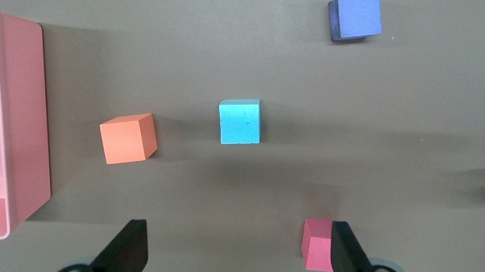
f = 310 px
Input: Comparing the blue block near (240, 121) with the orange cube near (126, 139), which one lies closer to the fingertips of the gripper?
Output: blue block
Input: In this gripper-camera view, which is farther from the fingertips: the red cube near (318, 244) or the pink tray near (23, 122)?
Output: pink tray
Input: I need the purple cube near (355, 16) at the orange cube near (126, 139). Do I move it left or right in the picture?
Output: left
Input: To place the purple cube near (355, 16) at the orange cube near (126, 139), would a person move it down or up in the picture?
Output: down
